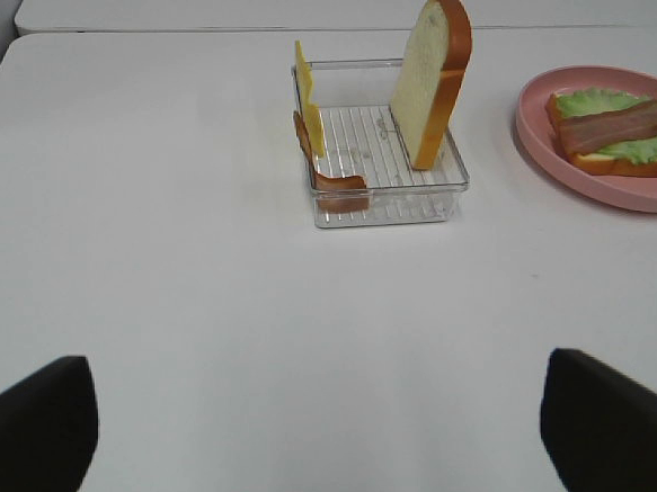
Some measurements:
Where's the slice at (437,53) relative to the claw, left or right?
right

The slice at (437,53): how far in front of the fingers, along the direction the hand points? Measure in centimeters.
Approximately 39 centimetres.

For the hand to aim right at the slice at (437,53), up or down according to its camera?
The gripper should go up.

